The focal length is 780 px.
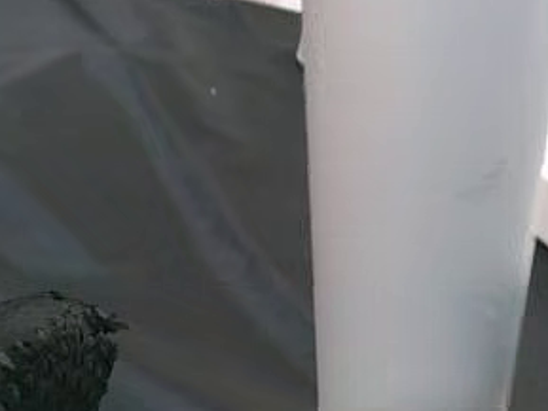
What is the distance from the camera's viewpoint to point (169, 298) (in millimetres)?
291

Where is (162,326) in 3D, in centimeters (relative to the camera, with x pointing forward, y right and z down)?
(27.5, -4.0, 4.4)

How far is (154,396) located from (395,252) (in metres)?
0.170

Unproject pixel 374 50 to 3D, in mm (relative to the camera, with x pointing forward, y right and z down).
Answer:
(83, 11, -16)

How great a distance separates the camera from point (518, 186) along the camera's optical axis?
89mm

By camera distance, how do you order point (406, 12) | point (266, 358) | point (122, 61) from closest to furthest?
point (406, 12) → point (266, 358) → point (122, 61)

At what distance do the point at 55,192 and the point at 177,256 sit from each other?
0.202ft

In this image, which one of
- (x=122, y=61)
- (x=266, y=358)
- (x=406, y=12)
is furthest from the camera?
(x=122, y=61)

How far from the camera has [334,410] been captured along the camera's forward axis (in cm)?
10.7

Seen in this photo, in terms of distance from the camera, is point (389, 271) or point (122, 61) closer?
point (389, 271)

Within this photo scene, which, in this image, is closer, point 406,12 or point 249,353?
point 406,12

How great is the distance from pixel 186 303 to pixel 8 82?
190 millimetres

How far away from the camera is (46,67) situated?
443 millimetres

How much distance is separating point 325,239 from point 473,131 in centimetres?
2.4

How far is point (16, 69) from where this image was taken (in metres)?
0.428

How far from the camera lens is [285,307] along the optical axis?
0.305m

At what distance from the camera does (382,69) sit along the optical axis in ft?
0.273

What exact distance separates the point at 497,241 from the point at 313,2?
0.113 feet

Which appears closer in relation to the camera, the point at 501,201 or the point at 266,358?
the point at 501,201

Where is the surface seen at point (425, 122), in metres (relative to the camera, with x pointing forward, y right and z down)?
(0.083, 0.016, -0.009)

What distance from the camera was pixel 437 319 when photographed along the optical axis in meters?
0.092

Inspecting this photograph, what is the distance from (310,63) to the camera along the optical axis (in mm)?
92
